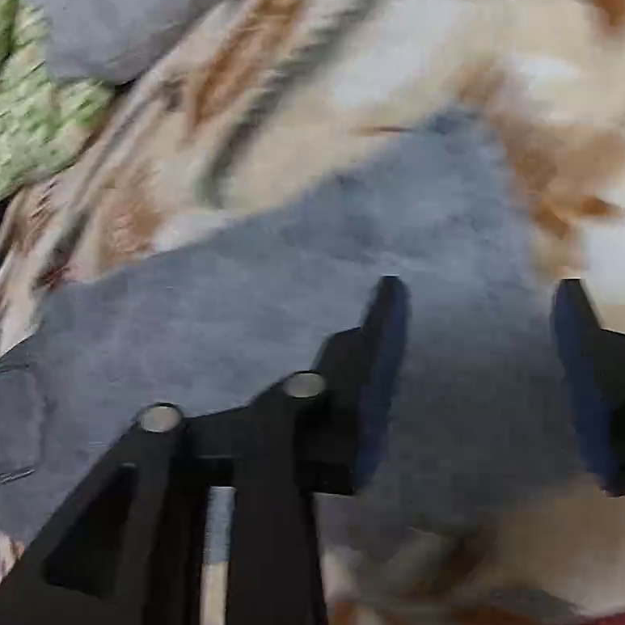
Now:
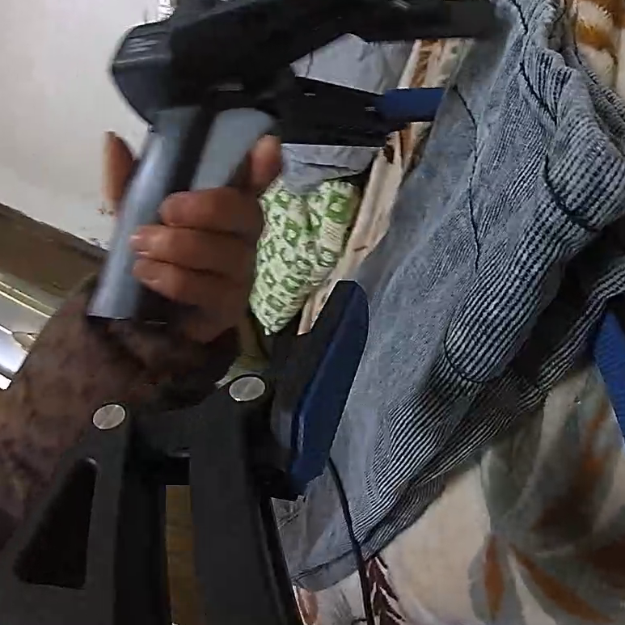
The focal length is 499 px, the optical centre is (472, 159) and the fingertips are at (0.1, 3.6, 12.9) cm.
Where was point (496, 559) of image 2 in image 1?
[352, 614]
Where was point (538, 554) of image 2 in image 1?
[397, 610]
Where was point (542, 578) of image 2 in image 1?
out of view
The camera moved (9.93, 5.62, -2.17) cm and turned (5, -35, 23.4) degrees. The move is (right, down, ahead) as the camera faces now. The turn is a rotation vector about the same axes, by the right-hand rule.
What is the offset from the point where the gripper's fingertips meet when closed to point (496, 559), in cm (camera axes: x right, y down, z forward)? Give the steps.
Match in image 1: (352, 614)
Lens distortion: too large to triangulate
Depth: about 12.8 cm
Right of the camera: about 0.8 cm
Down from the camera: about 13.4 cm
From the fingertips = (right, down, depth) - fingertips = (0.8, 13.4, 12.8) - (0.1, 3.6, 12.9) = (0.7, 9.8, -0.1) cm
Between the fingers? no
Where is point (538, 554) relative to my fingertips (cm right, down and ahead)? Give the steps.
Match in image 1: (397, 610)
Lens distortion: too large to triangulate
Depth: about 11.3 cm
Right of the camera: about 1.9 cm
Down from the camera: about 11.7 cm
From the fingertips = (right, down, depth) - fingertips = (1.9, 11.7, 11.3) - (0.1, 3.6, 12.9) = (1.8, 8.1, -1.6) cm
Between the fingers? no
